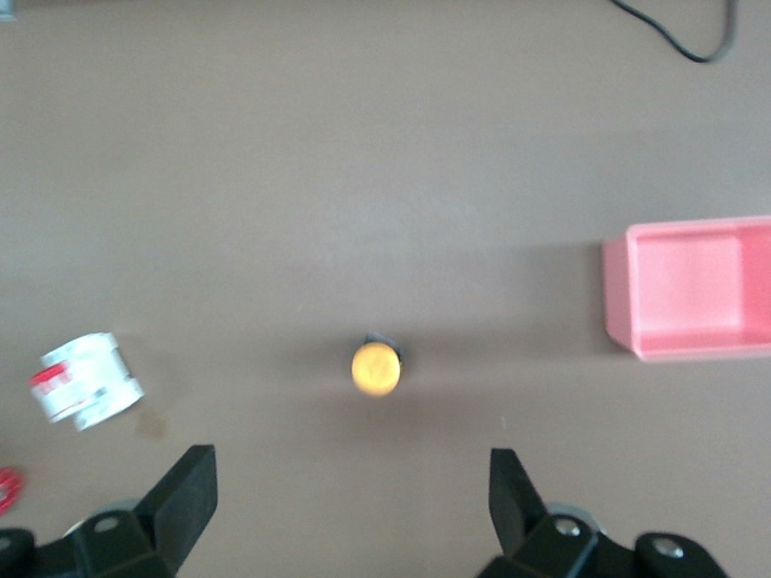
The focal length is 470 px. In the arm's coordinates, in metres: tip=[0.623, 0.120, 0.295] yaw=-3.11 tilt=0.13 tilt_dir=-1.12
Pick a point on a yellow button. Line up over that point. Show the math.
Yellow button: pixel (376, 367)
Spot straight below the gripper: (386, 365)
Gap right in the picture ≈ -0.009 m
Gap up in the picture ≈ -0.003 m
Picture right, in the arm's axes = (cos(yaw), sin(yaw)) = (cos(-3.11), sin(-3.11)) = (-1.000, -0.032)
Picture up, in the arm's axes = (-sin(yaw), cos(yaw)) = (0.032, -1.000)
Move = gap right * picture right + gap up * picture up = -0.009 * (-1.000, -0.032) + (-0.003) * (0.032, -1.000) = (0.009, 0.003) m
Target = tip + move = (0.623, 0.120) + (0.009, 0.003) = (0.632, 0.123) m
Length of the move = sqrt(0.009^2 + 0.003^2) = 0.009 m
Lined up before moving (within 0.02 m)? 0.009 < 0.02, so yes
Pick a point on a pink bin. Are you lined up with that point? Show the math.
Pink bin: pixel (687, 283)
Spot straight below the gripper: (386, 365)
Gap right in the picture ≈ 0.289 m
Gap up in the picture ≈ 0.062 m
Picture right, in the arm's axes = (cos(yaw), sin(yaw)) = (cos(-3.11), sin(-3.11)) = (-1.000, -0.032)
Picture up, in the arm's axes = (-sin(yaw), cos(yaw)) = (0.032, -1.000)
Move = gap right * picture right + gap up * picture up = 0.289 * (-1.000, -0.032) + 0.062 * (0.032, -1.000) = (-0.287, -0.071) m
Target = tip + move = (0.623, 0.120) + (-0.287, -0.071) = (0.336, 0.049) m
Length of the move = sqrt((-0.287)^2 + (-0.071)^2) = 0.296 m
Lined up (within 0.02 m)? 0.296 >= 0.02, so no
